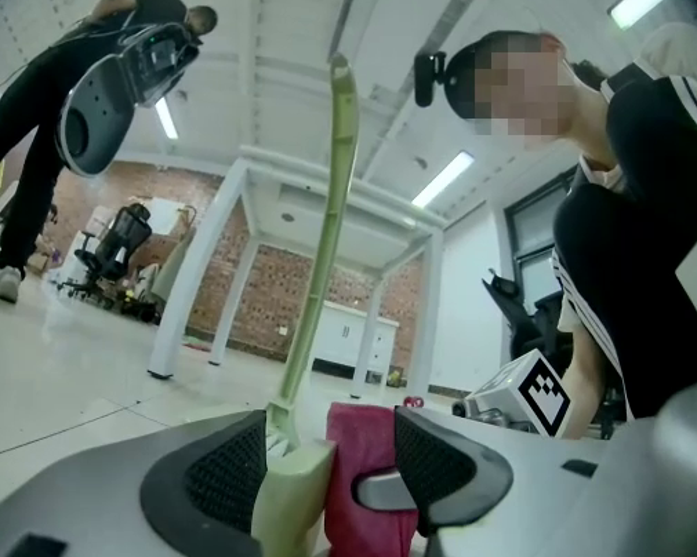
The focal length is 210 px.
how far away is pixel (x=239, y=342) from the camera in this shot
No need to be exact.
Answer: 231 cm.
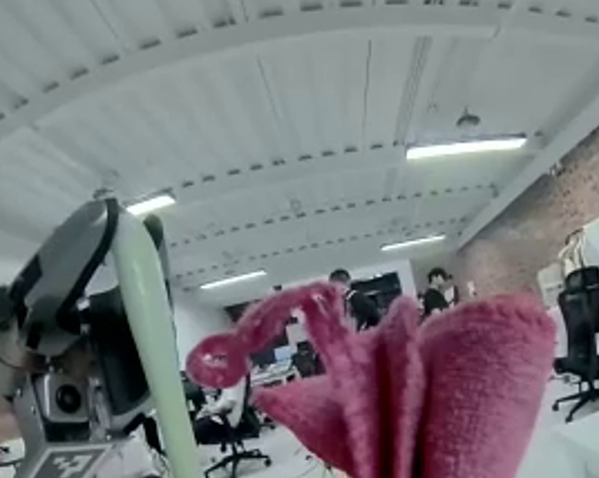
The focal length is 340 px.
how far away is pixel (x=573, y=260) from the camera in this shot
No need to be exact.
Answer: 229 cm.
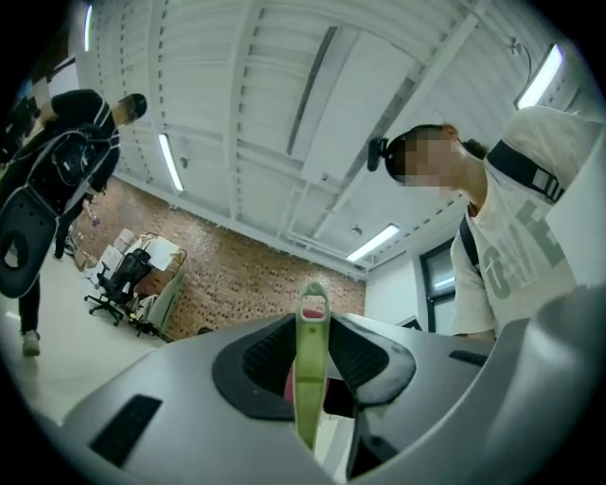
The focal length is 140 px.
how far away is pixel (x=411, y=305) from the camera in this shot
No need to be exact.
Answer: 194 cm.
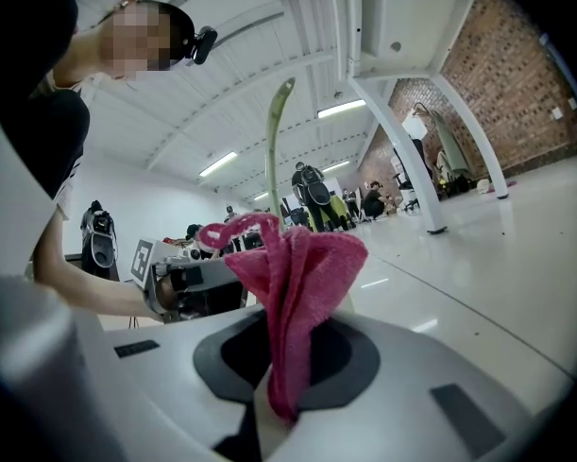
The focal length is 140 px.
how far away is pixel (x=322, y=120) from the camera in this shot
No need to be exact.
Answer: 313 cm.
